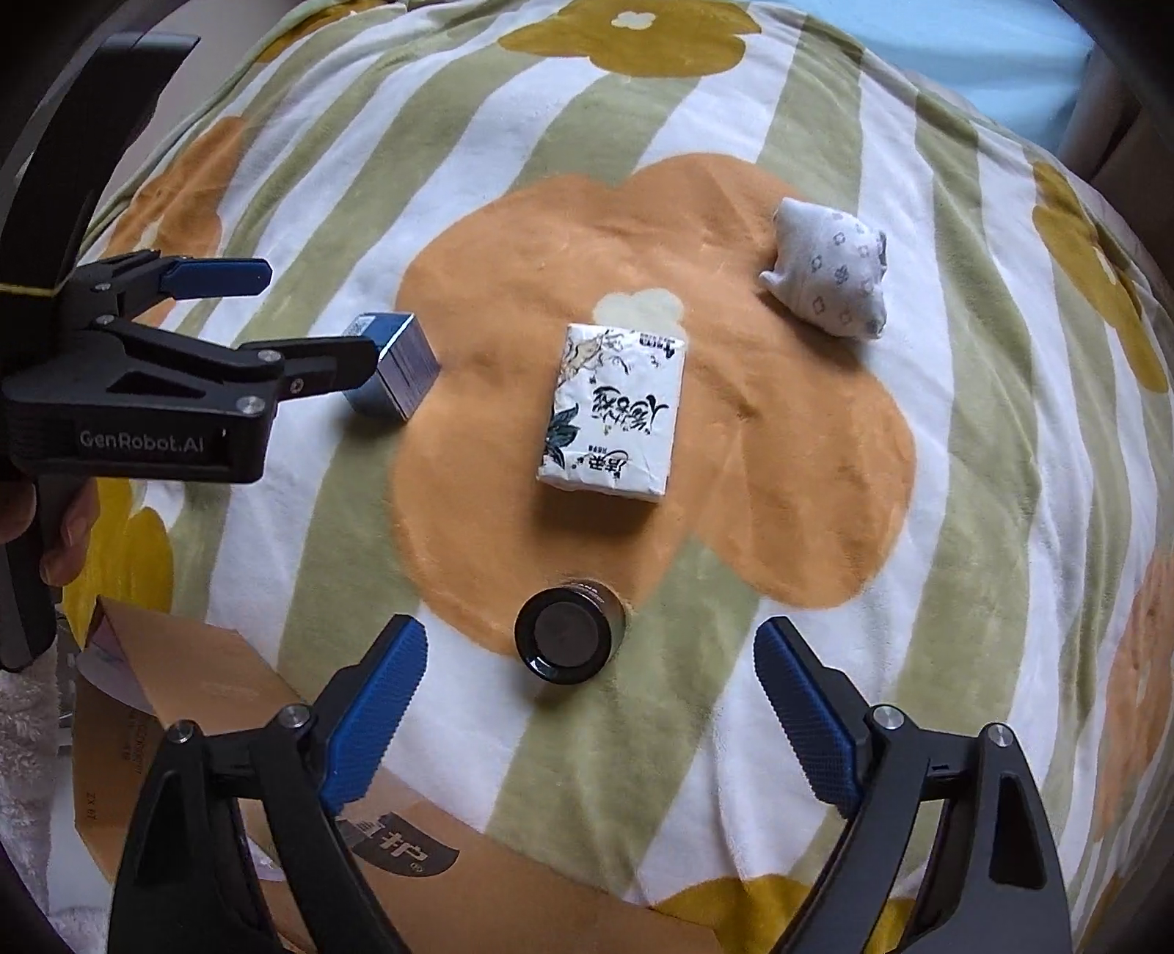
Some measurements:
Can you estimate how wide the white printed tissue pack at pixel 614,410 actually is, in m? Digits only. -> 0.046
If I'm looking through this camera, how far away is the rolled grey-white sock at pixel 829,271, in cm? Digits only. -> 16.5
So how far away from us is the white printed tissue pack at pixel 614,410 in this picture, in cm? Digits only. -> 16.5
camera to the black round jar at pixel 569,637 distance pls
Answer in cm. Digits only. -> 14.8
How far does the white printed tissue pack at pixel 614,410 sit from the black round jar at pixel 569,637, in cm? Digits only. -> 8.3
